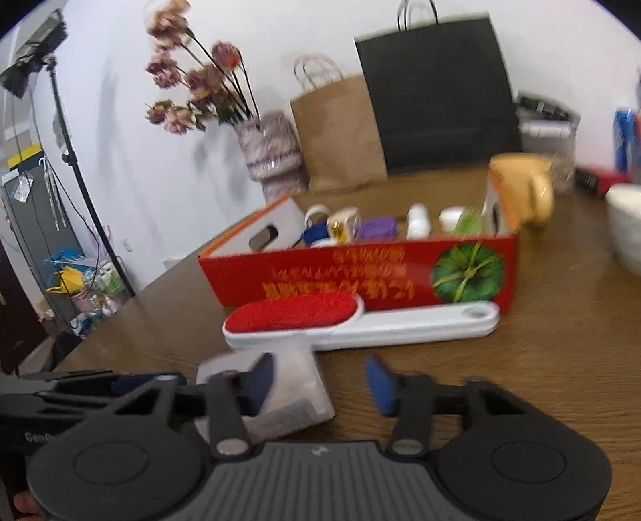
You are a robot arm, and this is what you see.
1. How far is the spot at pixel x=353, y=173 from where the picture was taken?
58.8 centimeters.
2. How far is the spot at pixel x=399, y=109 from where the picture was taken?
44.6 centimeters.
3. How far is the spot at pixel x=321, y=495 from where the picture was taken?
4.3 centimeters.
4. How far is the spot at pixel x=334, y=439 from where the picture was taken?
17.0 centimeters.
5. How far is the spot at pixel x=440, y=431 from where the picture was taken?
14.5 centimeters.
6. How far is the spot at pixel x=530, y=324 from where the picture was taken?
19.4 centimeters.
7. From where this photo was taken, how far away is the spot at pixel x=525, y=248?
28.4 centimeters.
